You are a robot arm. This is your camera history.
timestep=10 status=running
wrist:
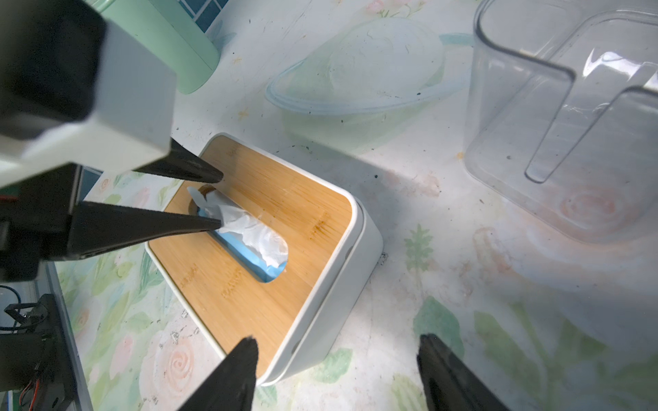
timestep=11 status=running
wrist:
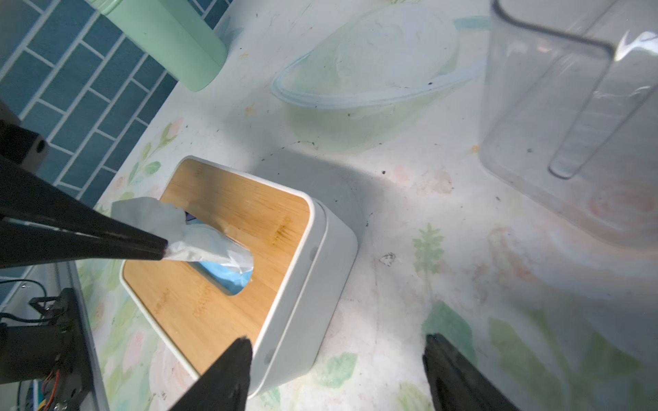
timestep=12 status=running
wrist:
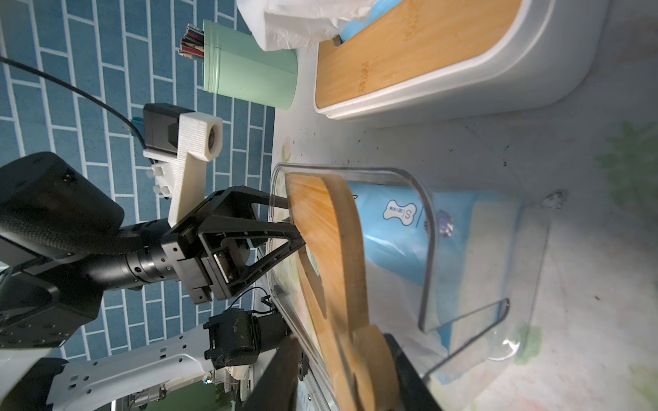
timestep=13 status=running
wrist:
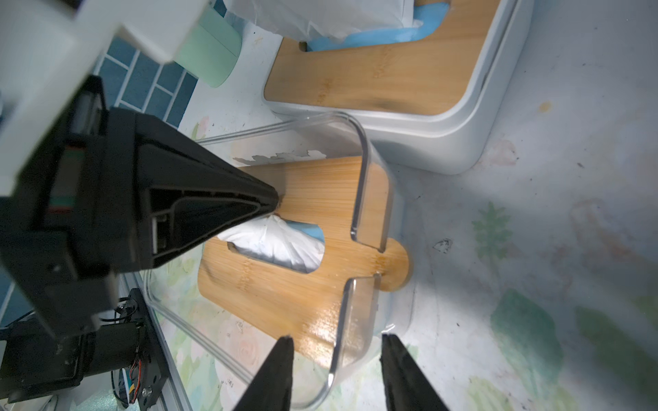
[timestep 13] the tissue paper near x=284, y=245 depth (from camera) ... 15.9 cm
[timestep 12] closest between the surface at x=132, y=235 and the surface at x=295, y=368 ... The surface at x=295, y=368
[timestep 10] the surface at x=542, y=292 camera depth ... 14.8 cm
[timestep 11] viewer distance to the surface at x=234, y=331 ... 13.8 cm
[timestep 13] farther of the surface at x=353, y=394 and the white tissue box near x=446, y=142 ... The surface at x=353, y=394
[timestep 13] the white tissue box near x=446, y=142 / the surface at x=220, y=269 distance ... 19.0 cm
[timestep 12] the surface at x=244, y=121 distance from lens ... 62.2 cm
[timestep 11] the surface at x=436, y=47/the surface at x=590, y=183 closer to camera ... The surface at x=590, y=183
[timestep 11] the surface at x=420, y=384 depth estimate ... 15.0 cm
